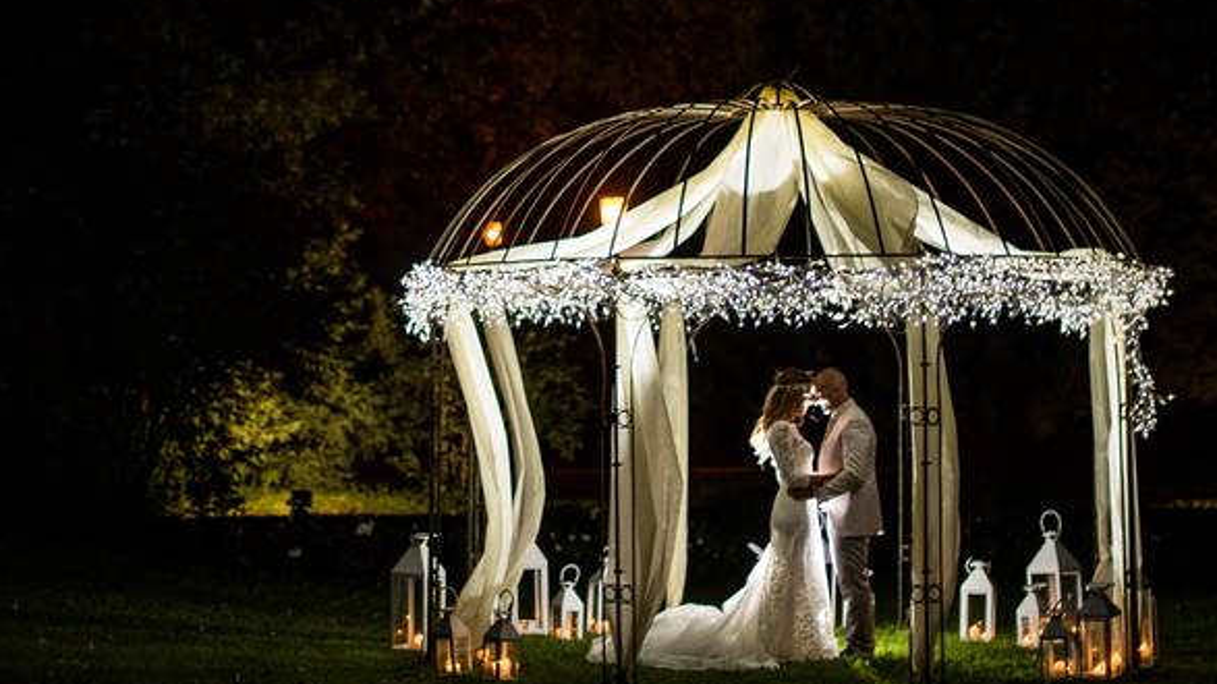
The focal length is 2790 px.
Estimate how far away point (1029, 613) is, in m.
15.62
